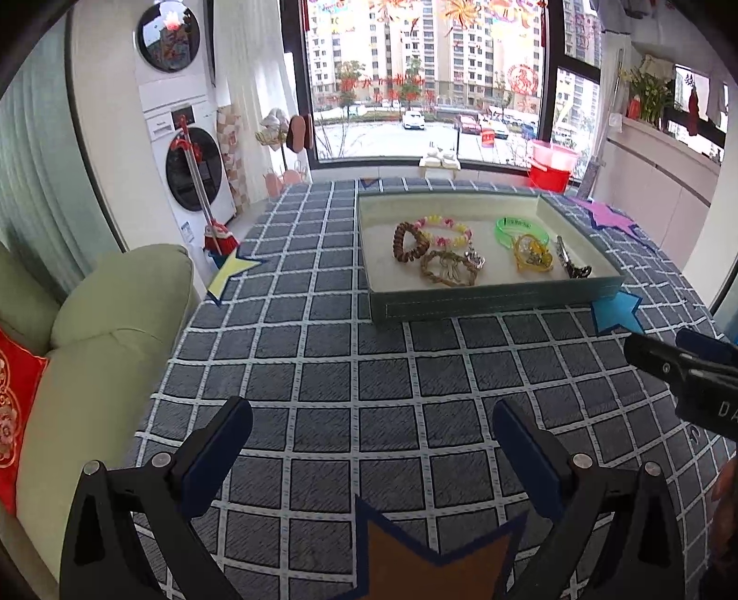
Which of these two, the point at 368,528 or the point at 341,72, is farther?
the point at 341,72

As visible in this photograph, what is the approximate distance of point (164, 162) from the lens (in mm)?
1022

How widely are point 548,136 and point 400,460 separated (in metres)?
2.388

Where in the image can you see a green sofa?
(88, 323)

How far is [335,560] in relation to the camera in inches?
4.37

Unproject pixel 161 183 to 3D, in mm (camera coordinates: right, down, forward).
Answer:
(-749, -436, 786)

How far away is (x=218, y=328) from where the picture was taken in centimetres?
25.3

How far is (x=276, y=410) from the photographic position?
187 mm

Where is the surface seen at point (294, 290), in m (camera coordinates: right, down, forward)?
(-0.075, -0.010, 0.286)

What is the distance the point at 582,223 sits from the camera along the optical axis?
39.0cm

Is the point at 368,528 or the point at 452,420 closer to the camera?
the point at 368,528

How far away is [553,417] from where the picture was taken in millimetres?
165

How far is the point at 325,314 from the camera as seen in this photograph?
0.256m

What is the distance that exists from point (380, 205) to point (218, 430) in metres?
0.356

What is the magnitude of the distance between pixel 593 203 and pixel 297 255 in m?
0.617

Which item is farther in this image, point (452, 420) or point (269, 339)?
point (269, 339)

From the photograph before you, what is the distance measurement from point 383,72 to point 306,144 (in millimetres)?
765

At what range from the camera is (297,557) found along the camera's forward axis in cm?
11.2

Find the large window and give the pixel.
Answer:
(428, 75)
